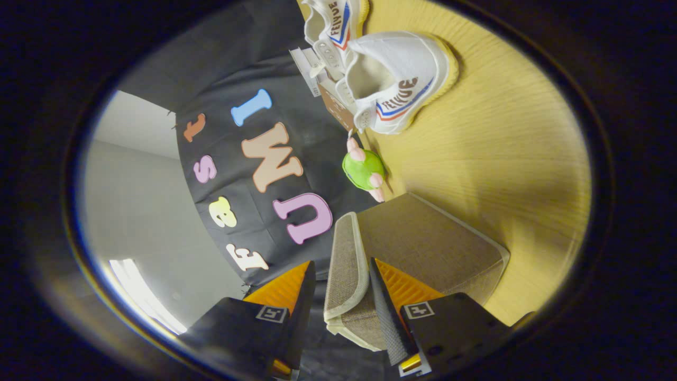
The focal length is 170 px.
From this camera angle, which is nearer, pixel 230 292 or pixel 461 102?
pixel 461 102

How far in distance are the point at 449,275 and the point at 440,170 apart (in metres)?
0.16

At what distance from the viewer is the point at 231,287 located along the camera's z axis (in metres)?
1.11

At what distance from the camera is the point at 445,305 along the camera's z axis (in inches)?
2.33

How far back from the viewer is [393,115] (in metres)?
0.18

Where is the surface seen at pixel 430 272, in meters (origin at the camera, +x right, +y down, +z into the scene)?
(0.076, 0.073, 0.121)

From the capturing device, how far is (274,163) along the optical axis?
3.050 ft

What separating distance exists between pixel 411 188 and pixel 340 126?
0.68m

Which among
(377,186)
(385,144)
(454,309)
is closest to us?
(454,309)

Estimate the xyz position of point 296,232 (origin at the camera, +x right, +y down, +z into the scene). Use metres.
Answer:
(-0.284, 0.251, 1.031)

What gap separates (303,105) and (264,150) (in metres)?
0.37

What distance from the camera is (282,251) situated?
1.07 m

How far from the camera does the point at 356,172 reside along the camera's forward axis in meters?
0.48

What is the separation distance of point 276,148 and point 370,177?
68.3 cm

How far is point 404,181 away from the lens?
37.3 cm

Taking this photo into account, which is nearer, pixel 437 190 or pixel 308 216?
pixel 437 190

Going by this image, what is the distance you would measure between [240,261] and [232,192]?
0.64 m

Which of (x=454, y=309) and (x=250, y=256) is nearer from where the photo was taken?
(x=454, y=309)

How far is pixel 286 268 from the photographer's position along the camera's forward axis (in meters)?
1.10

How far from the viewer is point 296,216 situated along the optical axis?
1006 mm

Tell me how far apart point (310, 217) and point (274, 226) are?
25.8 cm

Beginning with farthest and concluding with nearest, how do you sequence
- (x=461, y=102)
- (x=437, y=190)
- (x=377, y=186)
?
(x=377, y=186)
(x=437, y=190)
(x=461, y=102)

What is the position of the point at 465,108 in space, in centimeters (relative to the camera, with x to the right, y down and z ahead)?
(11.2, -9.3, 10.7)
